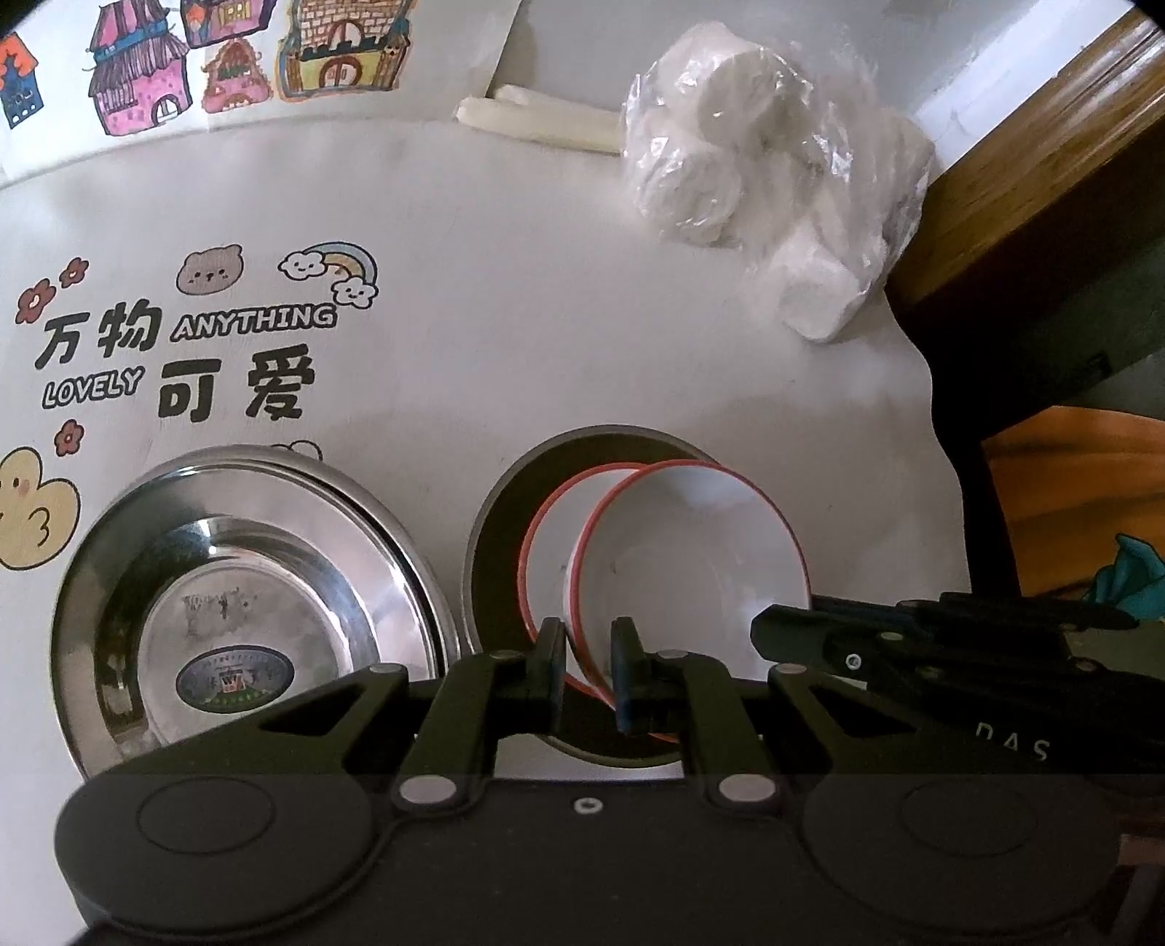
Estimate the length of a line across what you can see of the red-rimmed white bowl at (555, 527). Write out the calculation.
True span: about 5.8 cm
Edge pixels: (525, 623), (601, 465)
Span in the image = sqrt((601 - 525)^2 + (623 - 465)^2) = 175 px
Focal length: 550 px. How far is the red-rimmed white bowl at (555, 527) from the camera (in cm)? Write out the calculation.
Depth = focal length * true span / span in the image = 550 * 5.8 / 175 = 18.2 cm
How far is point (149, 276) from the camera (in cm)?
20.3
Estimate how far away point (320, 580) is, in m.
0.192
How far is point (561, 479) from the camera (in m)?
0.195
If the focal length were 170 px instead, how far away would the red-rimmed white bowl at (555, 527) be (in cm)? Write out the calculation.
Depth = focal length * true span / span in the image = 170 * 5.8 / 175 = 5.6 cm
